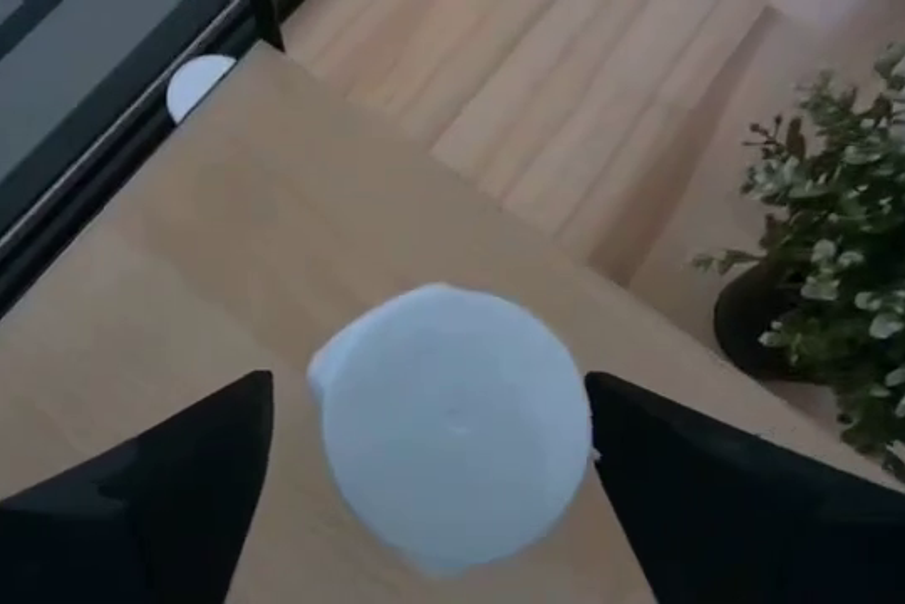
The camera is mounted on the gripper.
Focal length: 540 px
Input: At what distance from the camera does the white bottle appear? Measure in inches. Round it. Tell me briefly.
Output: The white bottle appears at a camera distance of 3 in.
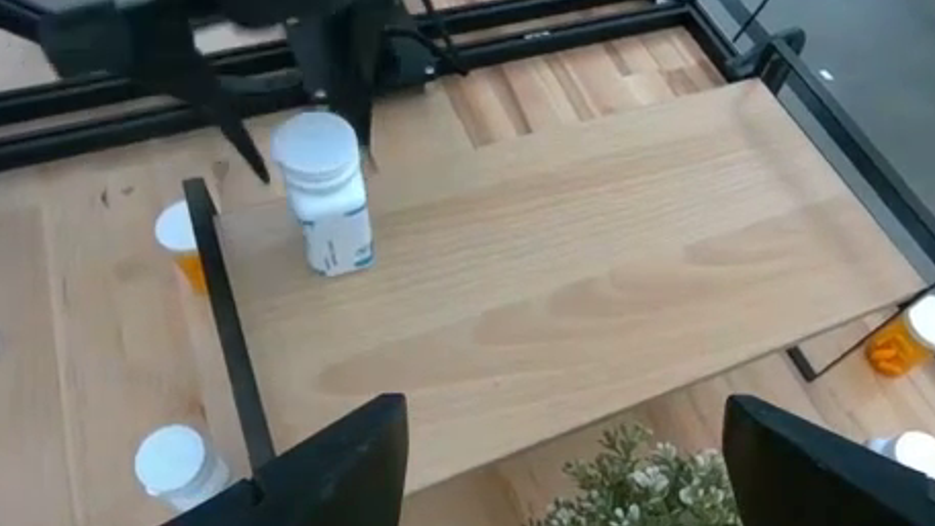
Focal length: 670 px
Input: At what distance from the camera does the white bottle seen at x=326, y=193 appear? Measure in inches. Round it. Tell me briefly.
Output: The white bottle seen at x=326, y=193 appears at a camera distance of 13 in.
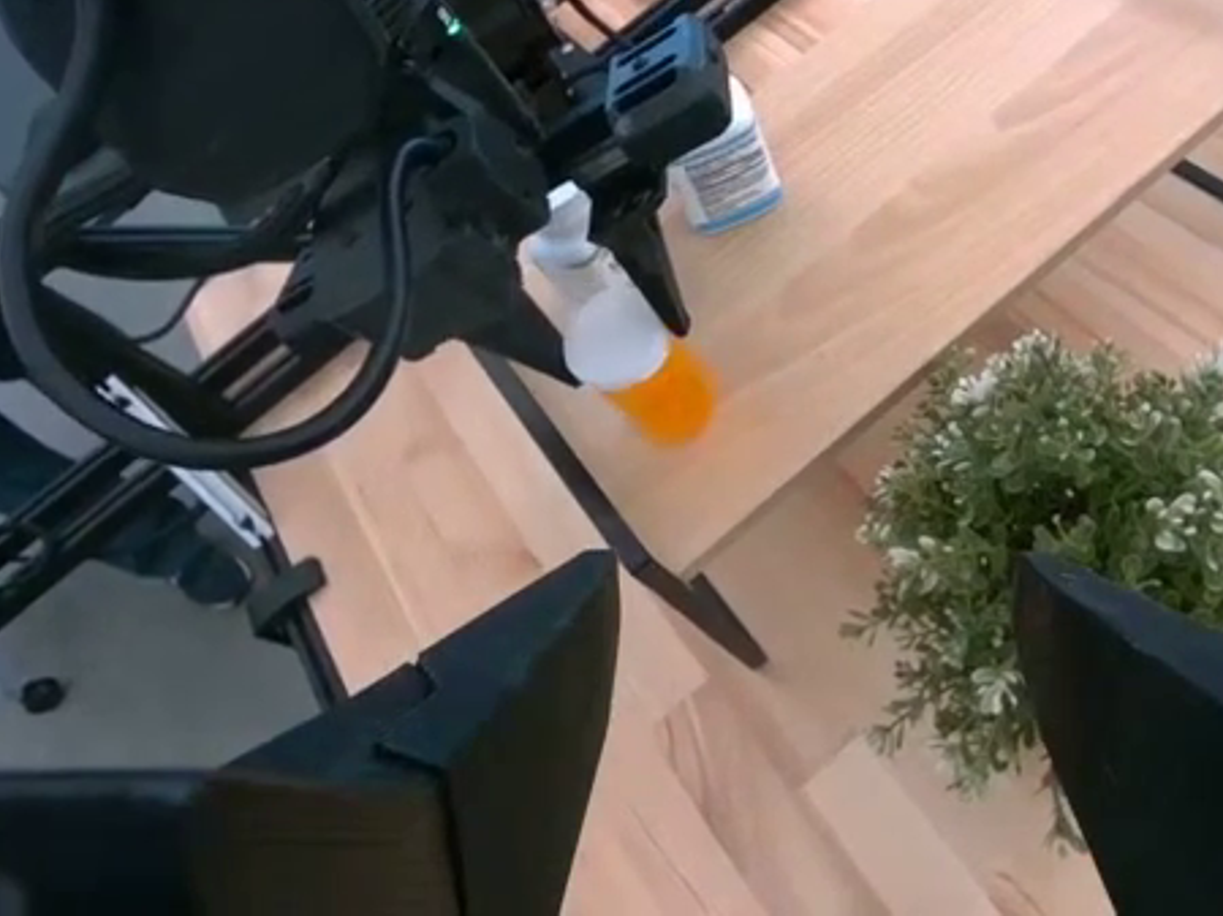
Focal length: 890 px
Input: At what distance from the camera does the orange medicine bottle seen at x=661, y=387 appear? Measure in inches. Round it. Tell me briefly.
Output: The orange medicine bottle seen at x=661, y=387 appears at a camera distance of 15 in.
